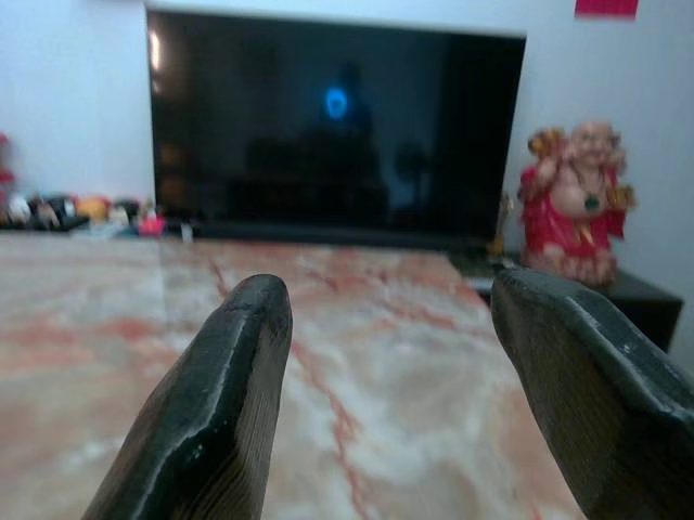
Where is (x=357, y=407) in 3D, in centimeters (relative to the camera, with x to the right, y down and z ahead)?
(0.9, 12.0, 34.4)

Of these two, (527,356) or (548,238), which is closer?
(527,356)

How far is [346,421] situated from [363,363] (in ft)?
0.284

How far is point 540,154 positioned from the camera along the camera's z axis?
129.2 centimetres

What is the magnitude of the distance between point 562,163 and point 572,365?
1.353m

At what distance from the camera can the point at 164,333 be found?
0.447 m

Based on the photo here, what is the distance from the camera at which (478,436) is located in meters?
0.319

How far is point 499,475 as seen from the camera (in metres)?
0.283

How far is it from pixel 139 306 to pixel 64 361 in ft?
0.414

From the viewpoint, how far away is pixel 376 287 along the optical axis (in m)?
0.615

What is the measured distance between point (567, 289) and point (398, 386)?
316 mm

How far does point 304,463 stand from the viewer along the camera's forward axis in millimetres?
285

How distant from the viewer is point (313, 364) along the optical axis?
40.4cm

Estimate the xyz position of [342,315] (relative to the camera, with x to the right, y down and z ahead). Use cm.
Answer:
(-0.4, 7.0, 51.2)

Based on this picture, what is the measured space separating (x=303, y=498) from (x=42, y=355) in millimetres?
289

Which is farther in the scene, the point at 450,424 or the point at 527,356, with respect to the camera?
the point at 450,424

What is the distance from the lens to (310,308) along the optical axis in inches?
20.77

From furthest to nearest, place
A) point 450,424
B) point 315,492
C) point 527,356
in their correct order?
point 450,424, point 315,492, point 527,356

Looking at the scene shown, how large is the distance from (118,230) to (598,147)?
1.383 metres

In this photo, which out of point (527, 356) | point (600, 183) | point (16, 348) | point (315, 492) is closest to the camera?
point (527, 356)

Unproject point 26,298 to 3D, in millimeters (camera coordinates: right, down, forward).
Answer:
(-377, 50, 514)

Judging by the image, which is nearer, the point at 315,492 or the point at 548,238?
the point at 315,492

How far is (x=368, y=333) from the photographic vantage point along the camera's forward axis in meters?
0.472
